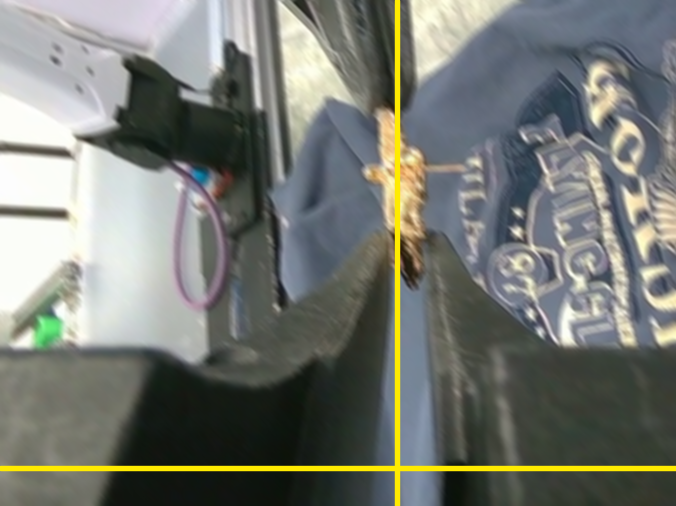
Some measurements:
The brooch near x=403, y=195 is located 2.1 centimetres from the end effector's fingertips.
